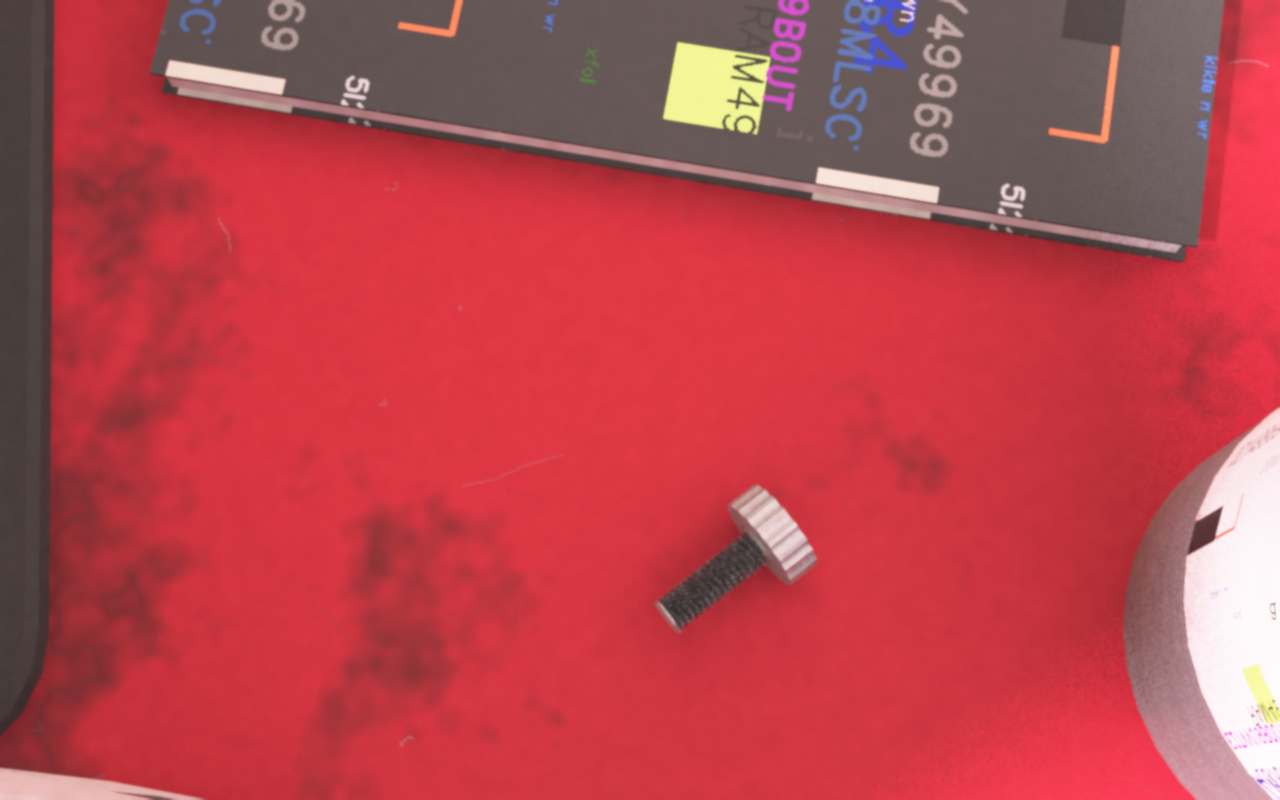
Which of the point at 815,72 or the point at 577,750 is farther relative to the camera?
the point at 815,72

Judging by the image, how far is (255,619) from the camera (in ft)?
1.111

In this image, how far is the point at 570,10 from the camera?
0.359 meters

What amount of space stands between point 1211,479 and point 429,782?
154 millimetres

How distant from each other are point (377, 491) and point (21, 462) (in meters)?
0.068

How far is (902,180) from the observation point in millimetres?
350

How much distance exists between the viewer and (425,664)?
336 mm

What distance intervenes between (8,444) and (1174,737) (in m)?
0.227

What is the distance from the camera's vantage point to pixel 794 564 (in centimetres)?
32.5

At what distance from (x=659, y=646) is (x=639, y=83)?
114 millimetres

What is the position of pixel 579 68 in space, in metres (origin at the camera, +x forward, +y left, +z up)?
(0.356, 0.012, 0.068)

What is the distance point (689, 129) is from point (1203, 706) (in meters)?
0.148

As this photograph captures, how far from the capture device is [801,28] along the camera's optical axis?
358 mm

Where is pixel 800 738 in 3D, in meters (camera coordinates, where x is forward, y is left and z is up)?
(0.332, -0.031, -0.064)

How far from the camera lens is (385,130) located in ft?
1.194

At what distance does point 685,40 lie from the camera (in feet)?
1.173

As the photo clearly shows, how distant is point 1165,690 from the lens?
314 millimetres

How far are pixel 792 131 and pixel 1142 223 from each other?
7.2 centimetres

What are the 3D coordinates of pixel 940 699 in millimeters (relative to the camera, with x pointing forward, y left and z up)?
(334, -58, -57)
